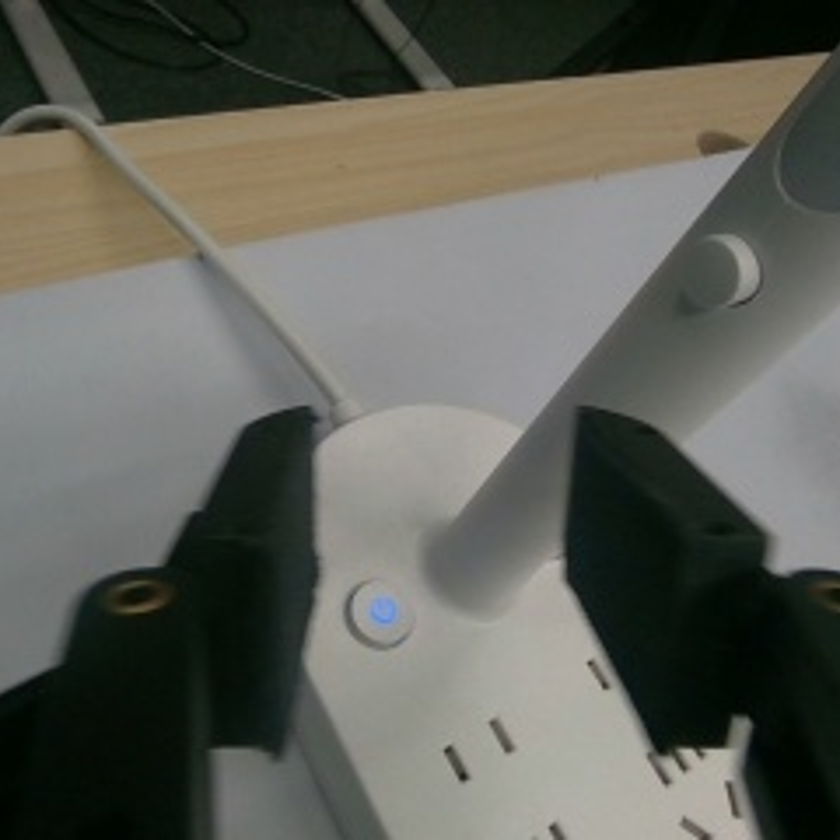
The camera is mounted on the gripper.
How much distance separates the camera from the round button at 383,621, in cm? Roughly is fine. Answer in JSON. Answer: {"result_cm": 17}
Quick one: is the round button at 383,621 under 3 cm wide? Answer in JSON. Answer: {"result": true}
